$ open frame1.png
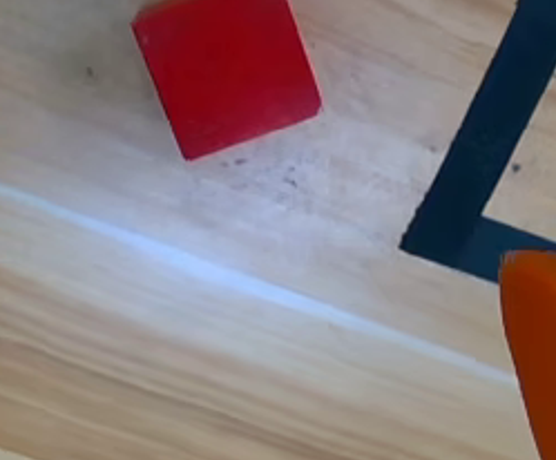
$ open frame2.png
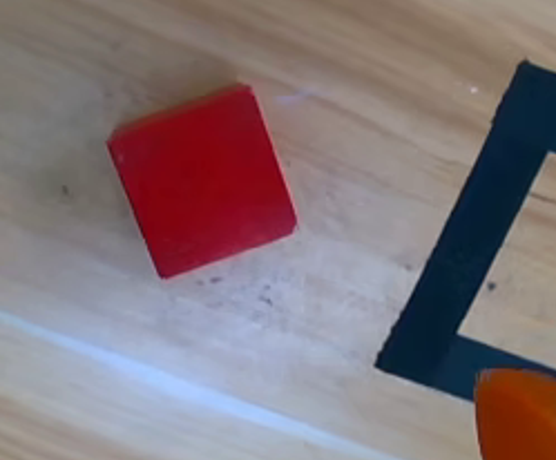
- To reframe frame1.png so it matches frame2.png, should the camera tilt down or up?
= up
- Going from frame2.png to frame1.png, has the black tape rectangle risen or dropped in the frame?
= risen
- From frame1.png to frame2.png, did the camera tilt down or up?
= up
